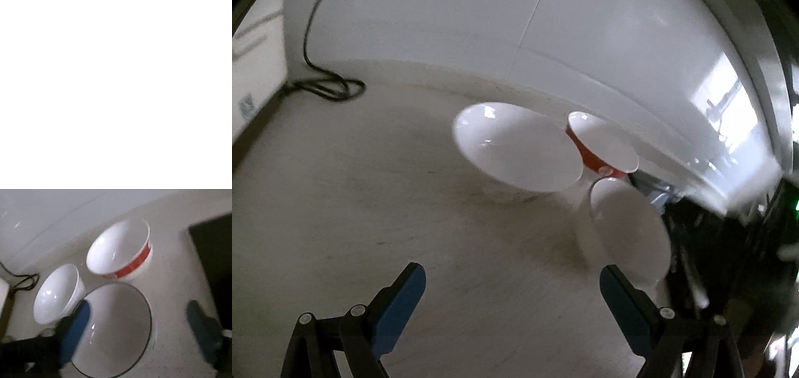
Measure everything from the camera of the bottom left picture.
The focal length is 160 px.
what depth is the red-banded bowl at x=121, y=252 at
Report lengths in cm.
Along the camera's viewing axis, the red-banded bowl at x=121, y=252 is 26.0 centimetres out.
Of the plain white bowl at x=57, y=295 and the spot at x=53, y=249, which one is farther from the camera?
Ranking the spot at x=53, y=249 and the plain white bowl at x=57, y=295 by depth, the farther comes out as the spot at x=53, y=249.
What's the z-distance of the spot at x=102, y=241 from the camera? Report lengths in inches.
Measured from the camera, the spot at x=102, y=241 is 10.0 inches away.
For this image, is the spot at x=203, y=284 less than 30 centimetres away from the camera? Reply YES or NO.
YES.
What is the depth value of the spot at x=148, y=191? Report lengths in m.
From the lens, the spot at x=148, y=191 is about 0.273 metres away.
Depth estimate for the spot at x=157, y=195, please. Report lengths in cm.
The spot at x=157, y=195 has a depth from the camera of 27.6 centimetres.
